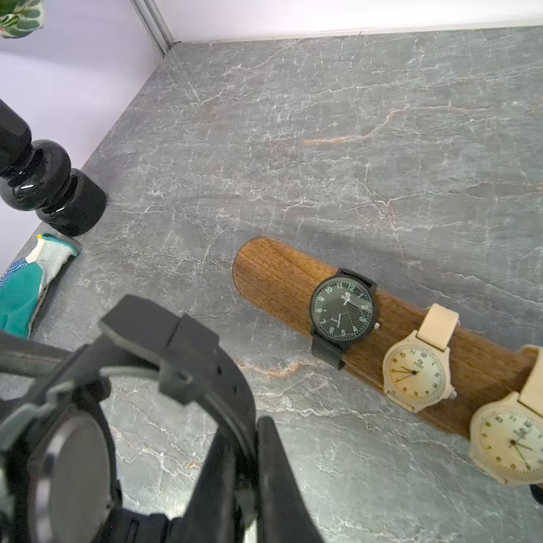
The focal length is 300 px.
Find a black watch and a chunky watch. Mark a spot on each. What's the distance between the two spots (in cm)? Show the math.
Black watch: pixel (344, 300), depth: about 19.2 cm
Chunky watch: pixel (416, 368), depth: about 16.4 cm
Gap in the image plane: about 4.3 cm
Depth gap = 19.2 - 16.4 = 2.8 cm
Total distance = sqrt(gap in the image plane^2 + depth gap^2) = sqrt(4.3^2 + 2.8^2) = 5.1 cm
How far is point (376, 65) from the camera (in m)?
0.397
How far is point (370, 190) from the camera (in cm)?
32.1
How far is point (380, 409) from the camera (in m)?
0.238
